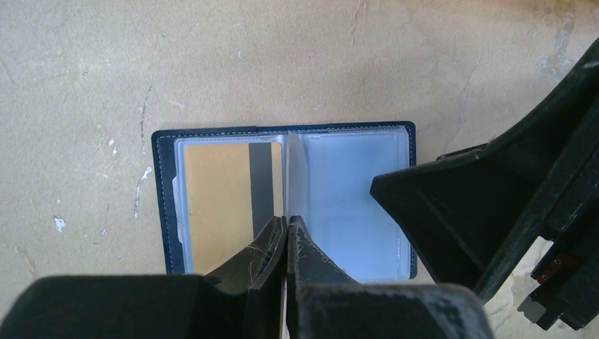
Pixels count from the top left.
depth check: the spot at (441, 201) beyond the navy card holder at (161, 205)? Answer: nope
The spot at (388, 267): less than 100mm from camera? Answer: nope
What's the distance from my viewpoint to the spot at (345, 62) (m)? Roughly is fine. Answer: about 0.19m
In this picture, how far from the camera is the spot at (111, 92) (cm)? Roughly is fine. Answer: about 17cm
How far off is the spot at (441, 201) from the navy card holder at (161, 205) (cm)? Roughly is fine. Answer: about 15cm
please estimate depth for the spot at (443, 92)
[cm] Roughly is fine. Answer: about 20cm
